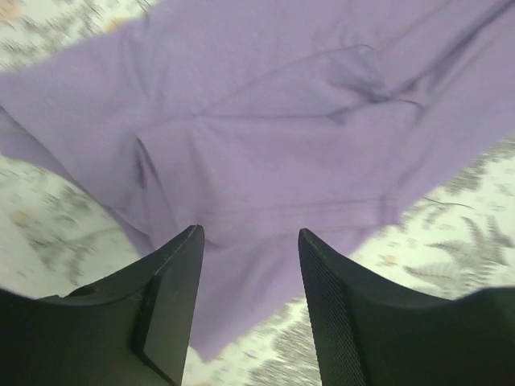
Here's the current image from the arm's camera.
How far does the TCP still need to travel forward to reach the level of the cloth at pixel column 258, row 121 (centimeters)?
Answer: Close to 10.9 centimeters.
